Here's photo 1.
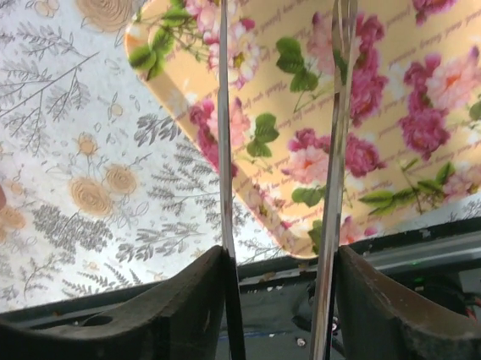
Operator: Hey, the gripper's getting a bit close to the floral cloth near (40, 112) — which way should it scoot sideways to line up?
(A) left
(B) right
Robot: (A) left
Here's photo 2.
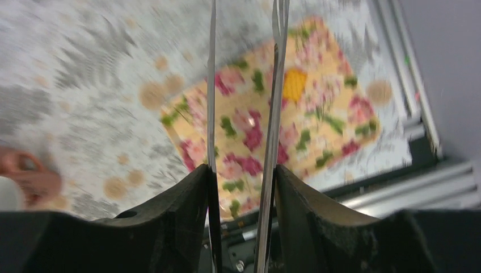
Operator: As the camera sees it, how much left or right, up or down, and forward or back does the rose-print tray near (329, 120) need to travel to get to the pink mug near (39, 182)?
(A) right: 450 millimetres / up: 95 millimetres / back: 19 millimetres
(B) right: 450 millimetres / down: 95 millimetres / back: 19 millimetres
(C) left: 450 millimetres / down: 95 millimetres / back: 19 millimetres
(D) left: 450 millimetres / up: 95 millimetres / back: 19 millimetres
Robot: (C) left: 450 millimetres / down: 95 millimetres / back: 19 millimetres
